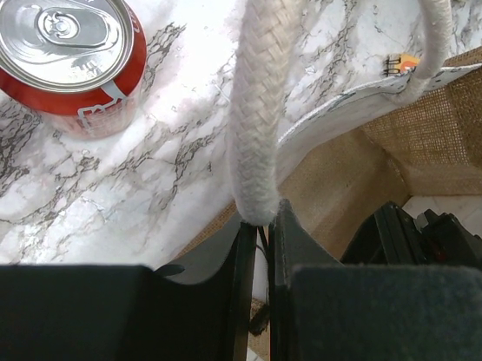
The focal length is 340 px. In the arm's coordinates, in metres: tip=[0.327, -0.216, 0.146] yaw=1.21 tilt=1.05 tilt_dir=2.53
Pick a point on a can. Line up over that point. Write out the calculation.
Can: pixel (74, 42)
Where the gripper would land: (203, 205)
Offset right in the image ≈ -0.078 m
Offset up in the image ≈ 0.066 m
Image right, in the arm's axes = (cos(yaw), sin(yaw)) = (cos(1.21), sin(1.21)) = (0.353, 0.936)
Image up, in the arm's axes = (-sin(yaw), cos(yaw)) = (-0.936, 0.353)
Move = offset right × image right + offset up × image up = -0.078 × (0.353, 0.936) + 0.066 × (-0.936, 0.353) = (-0.089, -0.050) m
New position = tip + move = (0.327, -0.216) + (-0.089, -0.050) = (0.238, -0.266) m
Length of the move = √((-0.089)² + (-0.050)²) = 0.102 m
Lined up before the move (within 0.02 m)? 0.102 ≥ 0.02, so no
